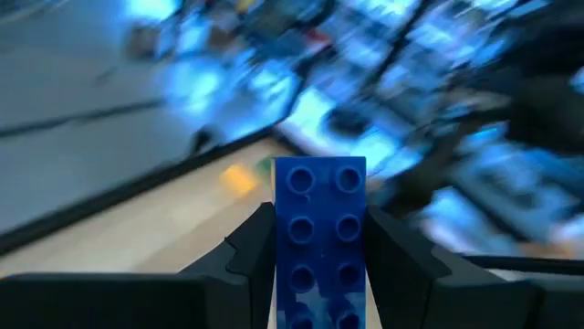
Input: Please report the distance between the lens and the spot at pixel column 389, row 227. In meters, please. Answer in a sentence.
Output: The camera sees the spot at pixel column 389, row 227 at a depth of 0.08 meters.
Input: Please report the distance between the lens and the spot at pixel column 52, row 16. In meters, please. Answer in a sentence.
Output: The camera sees the spot at pixel column 52, row 16 at a depth of 2.51 meters.
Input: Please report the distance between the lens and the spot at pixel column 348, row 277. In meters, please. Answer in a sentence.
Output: The camera sees the spot at pixel column 348, row 277 at a depth of 0.10 meters.
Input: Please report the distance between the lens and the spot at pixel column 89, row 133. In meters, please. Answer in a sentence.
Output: The camera sees the spot at pixel column 89, row 133 at a depth of 1.74 meters.
